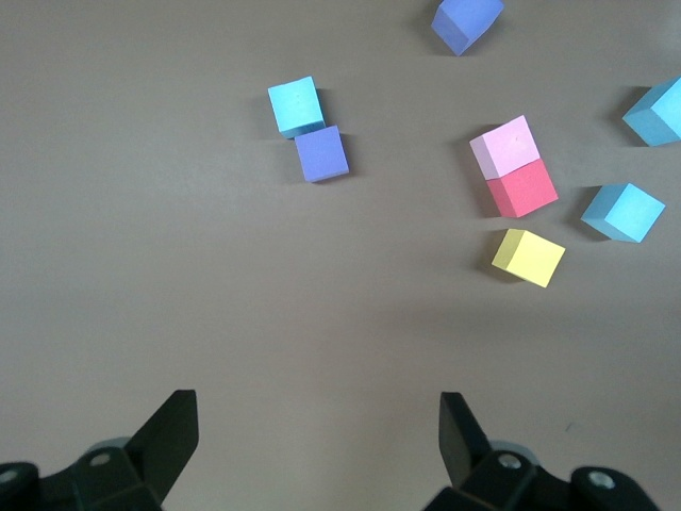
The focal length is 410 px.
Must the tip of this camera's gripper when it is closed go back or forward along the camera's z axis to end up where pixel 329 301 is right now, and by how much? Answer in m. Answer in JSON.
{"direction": "forward", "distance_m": 0.473}

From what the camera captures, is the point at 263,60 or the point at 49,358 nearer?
the point at 263,60

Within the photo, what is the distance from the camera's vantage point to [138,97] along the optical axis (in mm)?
603

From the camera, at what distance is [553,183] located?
0.611 metres

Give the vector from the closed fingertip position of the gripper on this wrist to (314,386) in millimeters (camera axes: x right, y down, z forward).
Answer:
(-36, 139, 490)

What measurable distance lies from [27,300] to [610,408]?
3.083 feet

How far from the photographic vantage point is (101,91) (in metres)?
0.603

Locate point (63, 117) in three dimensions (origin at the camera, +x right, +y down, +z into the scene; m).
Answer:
(-0.418, -0.212, 0.609)

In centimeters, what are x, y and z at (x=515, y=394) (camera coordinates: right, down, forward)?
(27.3, 21.4, 65.2)

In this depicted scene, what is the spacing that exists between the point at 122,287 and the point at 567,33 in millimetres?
761

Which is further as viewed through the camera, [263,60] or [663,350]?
[663,350]

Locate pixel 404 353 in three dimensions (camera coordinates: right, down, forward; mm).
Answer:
(96, 147, 646)

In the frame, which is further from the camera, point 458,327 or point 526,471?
point 458,327

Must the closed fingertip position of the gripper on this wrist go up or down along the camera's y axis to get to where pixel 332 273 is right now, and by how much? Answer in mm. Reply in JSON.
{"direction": "up", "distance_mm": 42}

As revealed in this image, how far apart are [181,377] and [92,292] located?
0.632 feet

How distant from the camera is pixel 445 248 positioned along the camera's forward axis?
2.052ft

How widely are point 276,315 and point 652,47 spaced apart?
2.210 feet

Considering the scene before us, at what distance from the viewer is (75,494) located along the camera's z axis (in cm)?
9.7

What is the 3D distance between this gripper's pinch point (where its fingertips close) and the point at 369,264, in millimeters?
472

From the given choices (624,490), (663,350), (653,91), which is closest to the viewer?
(624,490)

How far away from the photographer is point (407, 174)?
613 millimetres

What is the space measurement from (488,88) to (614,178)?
9.08 inches

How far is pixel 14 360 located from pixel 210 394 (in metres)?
0.319

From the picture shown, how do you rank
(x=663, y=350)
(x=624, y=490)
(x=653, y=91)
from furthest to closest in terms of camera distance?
(x=663, y=350)
(x=653, y=91)
(x=624, y=490)

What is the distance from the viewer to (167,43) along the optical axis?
59.3 centimetres

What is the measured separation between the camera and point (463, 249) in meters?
0.625

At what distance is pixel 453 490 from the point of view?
0.288 feet
